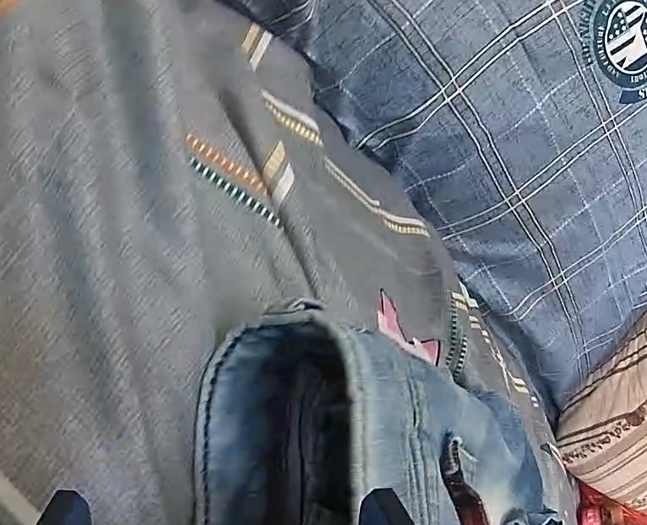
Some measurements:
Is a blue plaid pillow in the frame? Yes.
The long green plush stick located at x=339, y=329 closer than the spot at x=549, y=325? I don't see the long green plush stick anywhere in the frame.
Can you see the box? No.
